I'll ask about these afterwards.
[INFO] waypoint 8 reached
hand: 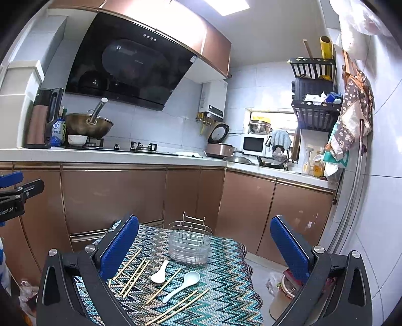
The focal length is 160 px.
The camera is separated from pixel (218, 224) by 1.36 meters.
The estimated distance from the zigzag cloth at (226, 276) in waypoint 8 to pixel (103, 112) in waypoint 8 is 1.29 meters.
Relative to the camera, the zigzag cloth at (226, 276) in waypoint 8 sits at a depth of 0.43 meters.
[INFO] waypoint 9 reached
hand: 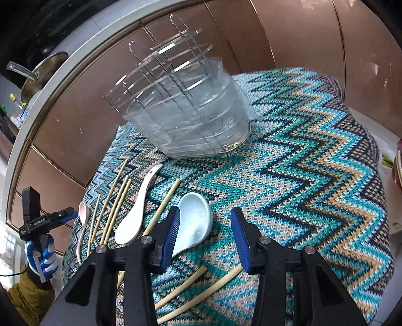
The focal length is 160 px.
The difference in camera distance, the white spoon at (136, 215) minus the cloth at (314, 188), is 0.08 meters.
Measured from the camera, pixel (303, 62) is 0.54 meters away.
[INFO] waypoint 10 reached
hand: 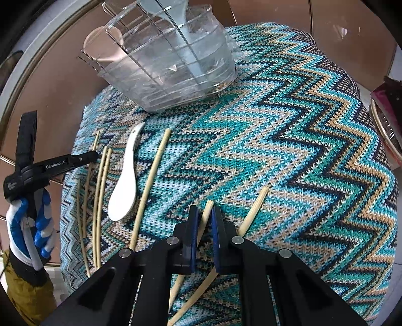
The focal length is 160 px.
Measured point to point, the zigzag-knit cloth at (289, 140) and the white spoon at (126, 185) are 0.17 meters apart.
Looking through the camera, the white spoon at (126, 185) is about 0.16 meters away.
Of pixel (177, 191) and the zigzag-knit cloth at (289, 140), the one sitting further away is pixel (177, 191).
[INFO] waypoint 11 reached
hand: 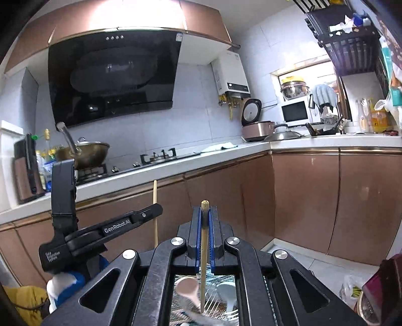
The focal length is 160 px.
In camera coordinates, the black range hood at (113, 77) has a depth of 0.66 meters.
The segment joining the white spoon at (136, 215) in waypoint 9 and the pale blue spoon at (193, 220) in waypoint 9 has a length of 0.10 meters.
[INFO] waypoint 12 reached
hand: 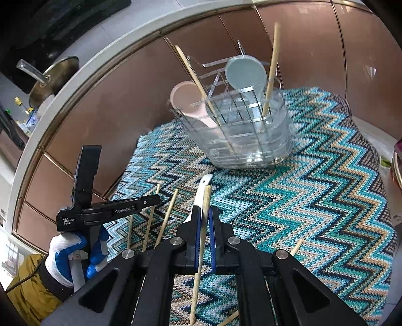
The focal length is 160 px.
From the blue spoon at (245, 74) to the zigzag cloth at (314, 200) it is 0.18 meters.
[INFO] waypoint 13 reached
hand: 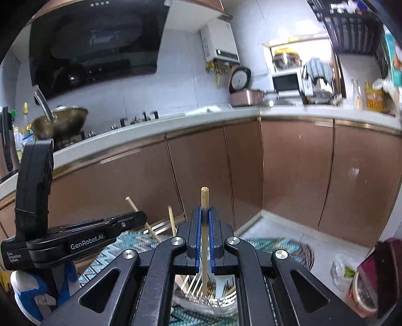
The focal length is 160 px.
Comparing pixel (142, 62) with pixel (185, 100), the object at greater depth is pixel (185, 100).
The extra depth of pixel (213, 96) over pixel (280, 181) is 0.41 meters.
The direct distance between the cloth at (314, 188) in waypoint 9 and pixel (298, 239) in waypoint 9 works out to 0.05 meters.
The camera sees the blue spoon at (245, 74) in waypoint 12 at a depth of 0.15 meters.
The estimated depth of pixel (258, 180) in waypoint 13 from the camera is 0.96 meters.
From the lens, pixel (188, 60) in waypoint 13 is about 1.07 meters away.
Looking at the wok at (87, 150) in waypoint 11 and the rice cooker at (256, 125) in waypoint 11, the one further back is the rice cooker.
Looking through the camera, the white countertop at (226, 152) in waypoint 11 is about 0.71 meters away.
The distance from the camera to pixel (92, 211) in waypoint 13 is 0.41 meters.
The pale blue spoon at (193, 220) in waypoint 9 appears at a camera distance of 0.14 meters.
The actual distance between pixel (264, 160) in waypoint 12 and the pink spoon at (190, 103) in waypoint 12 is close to 0.13 meters.
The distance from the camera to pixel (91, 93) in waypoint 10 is 0.35 meters.
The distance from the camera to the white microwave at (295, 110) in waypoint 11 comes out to 1.13 meters.
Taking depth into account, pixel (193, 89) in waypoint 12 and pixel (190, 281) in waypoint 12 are 0.27 meters apart.
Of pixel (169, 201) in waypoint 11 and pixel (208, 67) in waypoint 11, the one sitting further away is pixel (208, 67) in waypoint 11.
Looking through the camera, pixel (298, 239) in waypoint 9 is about 0.10 meters away.
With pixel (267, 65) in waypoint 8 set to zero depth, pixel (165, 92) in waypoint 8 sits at -0.40 meters.
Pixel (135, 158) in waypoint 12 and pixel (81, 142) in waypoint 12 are 0.21 meters apart.
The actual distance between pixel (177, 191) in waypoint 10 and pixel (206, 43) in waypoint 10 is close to 0.14 meters.
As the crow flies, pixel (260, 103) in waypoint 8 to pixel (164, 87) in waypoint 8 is 1.16 meters.
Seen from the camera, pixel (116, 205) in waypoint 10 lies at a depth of 0.15 meters.
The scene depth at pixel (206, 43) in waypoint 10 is 0.10 meters.
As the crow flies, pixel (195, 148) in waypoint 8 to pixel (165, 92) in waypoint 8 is 0.79 meters.
